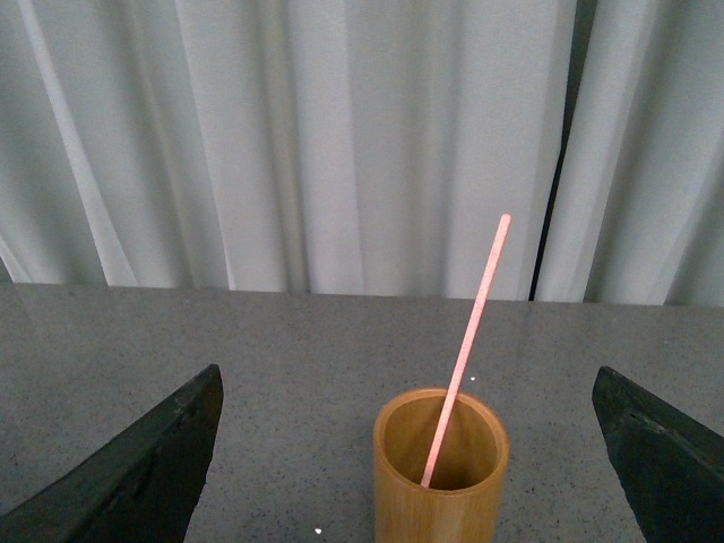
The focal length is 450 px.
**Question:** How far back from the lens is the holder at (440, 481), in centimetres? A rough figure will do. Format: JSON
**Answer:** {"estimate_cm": 33}

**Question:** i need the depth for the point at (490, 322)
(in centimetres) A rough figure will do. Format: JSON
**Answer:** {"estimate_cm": 60}

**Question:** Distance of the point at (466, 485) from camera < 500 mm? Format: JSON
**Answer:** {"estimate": true}

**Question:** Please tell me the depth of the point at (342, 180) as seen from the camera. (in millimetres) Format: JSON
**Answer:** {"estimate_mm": 562}

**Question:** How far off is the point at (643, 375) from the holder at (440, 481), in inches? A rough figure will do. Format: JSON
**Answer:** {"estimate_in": 12}

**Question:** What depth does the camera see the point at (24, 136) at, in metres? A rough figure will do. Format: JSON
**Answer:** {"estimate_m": 0.60}

